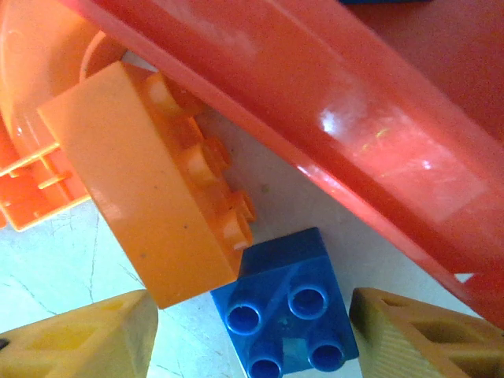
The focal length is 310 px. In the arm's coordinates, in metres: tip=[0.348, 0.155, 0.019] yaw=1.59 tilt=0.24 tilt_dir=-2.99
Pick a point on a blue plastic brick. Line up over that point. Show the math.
Blue plastic brick: pixel (284, 316)
Spot straight below the gripper: (253, 306)
Error right in the image ≈ 0.008 m
Error up in the image ≈ 0.006 m, ignoring height (the point only appears below the landing spot because of the viewpoint)
Image right, in the arm's axes = (cos(yaw), sin(yaw)) = (cos(1.59), sin(1.59)) = (-0.019, 1.000)
Image up, in the arm's axes = (-sin(yaw), cos(yaw)) = (-1.000, -0.019)
Move = error right × image right + error up × image up = 0.008 × (-0.019, 1.000) + 0.006 × (-1.000, -0.019) = (-0.006, 0.008) m
Target = tip + move = (0.348, 0.155) + (-0.006, 0.008) = (0.342, 0.163) m
Length of the move = √((-0.006)² + 0.008²) = 0.010 m
Lined up before moving (within 0.02 m)? 0.010 < 0.02, so yes
